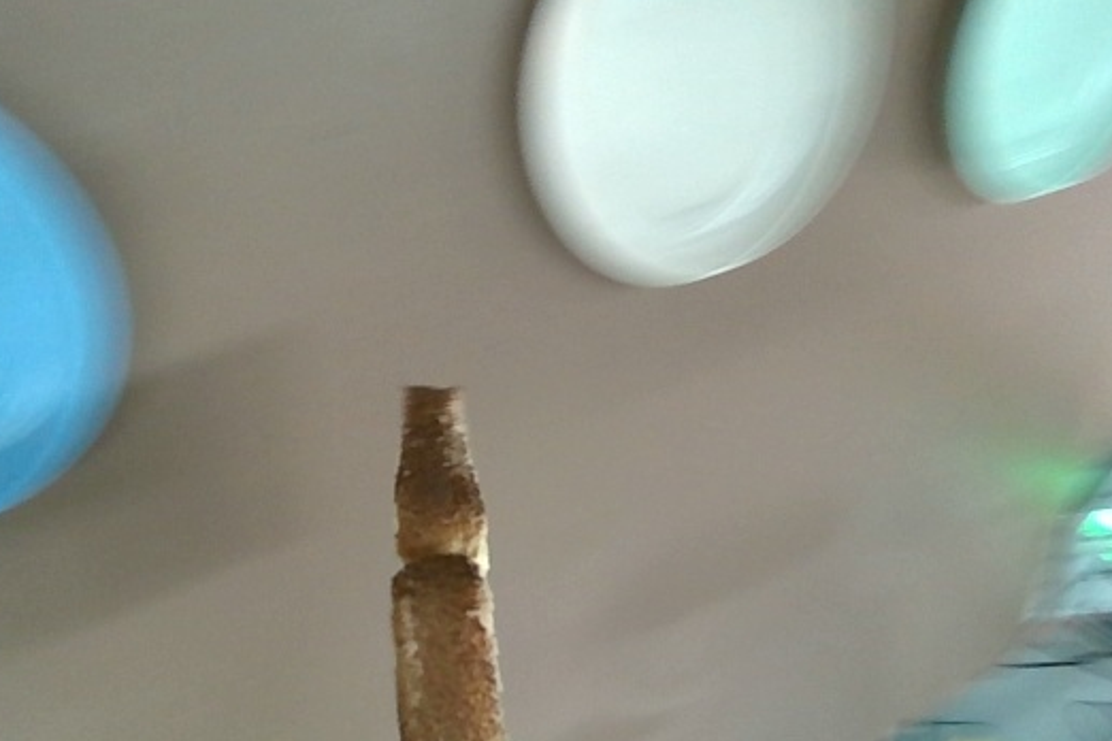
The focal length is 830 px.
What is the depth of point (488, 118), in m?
0.39
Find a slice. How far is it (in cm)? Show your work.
Position in the image: (442, 601)
Edges: (394, 609), (493, 600)
Apparent span = √((493 − 394)² + (609 − 600)²) = 99 px
Real span ≈ 1.7 cm
Depth = focal length × real span ÷ apparent span = 830 × 1.7 ÷ 99 = 14.3 cm
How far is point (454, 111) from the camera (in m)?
0.39
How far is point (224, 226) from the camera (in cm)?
36.6
